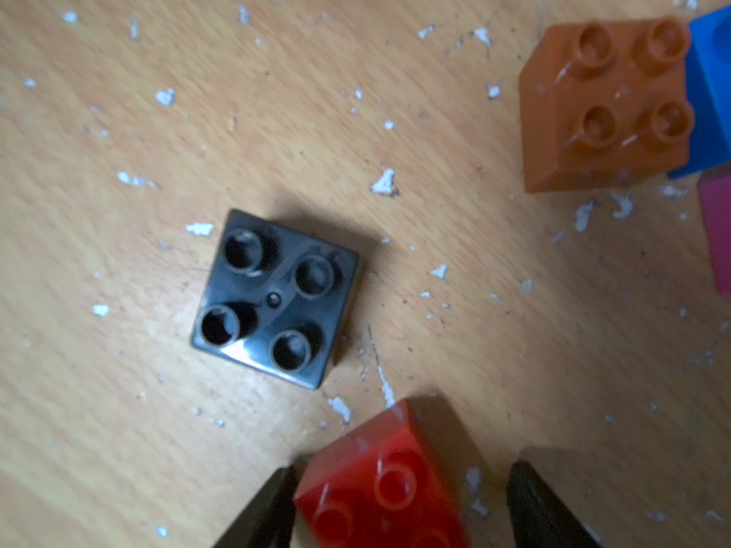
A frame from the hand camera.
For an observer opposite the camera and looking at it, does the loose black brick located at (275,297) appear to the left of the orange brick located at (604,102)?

No.

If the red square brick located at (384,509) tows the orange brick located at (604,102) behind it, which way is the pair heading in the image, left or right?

Left.

